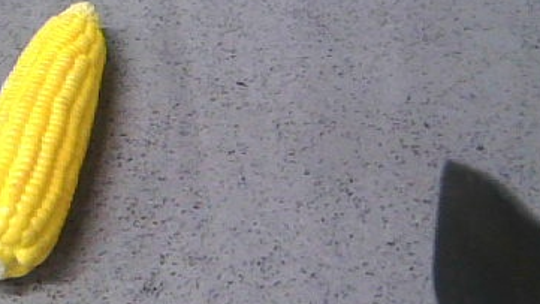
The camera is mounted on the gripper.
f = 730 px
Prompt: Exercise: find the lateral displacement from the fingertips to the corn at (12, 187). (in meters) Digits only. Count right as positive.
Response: -0.080

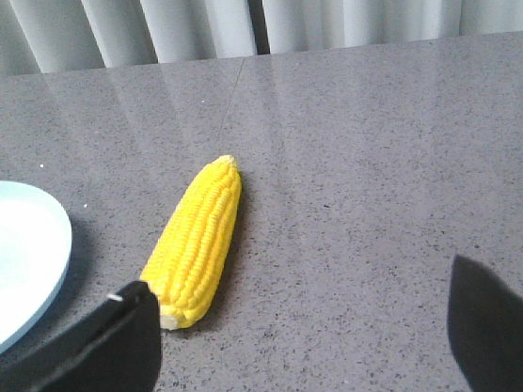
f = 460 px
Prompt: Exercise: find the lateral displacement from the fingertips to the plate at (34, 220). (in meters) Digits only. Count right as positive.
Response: -0.239

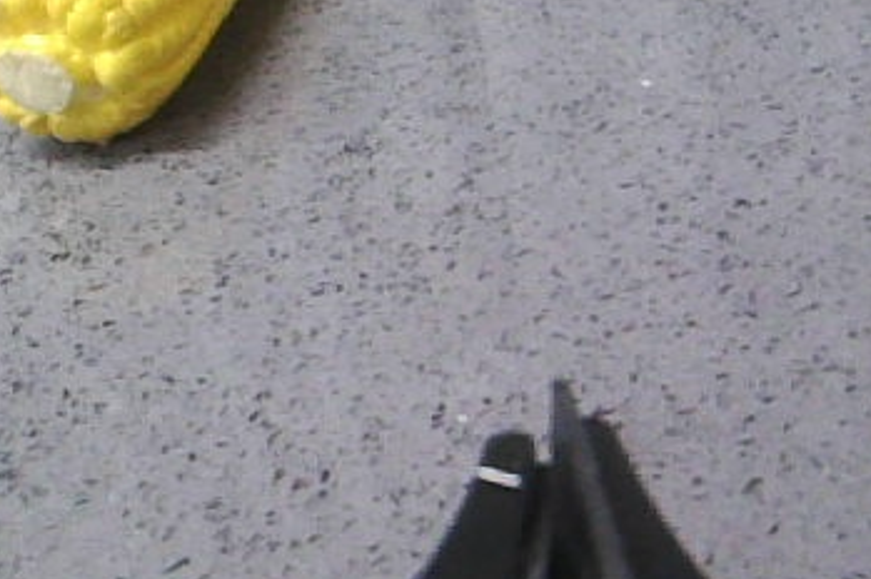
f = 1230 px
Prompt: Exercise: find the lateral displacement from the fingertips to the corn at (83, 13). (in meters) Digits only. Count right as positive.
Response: -0.098

